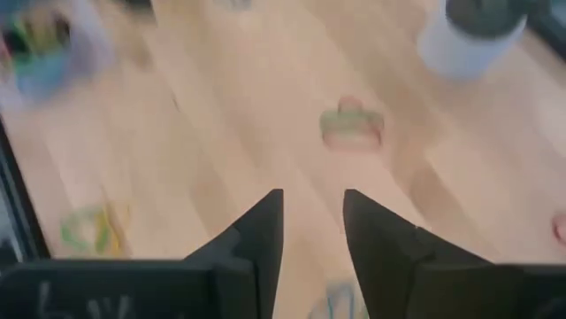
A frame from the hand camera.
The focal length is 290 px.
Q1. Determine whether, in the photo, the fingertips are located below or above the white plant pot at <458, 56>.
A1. below

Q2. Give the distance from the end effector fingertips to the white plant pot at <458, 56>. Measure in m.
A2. approximately 0.348 m

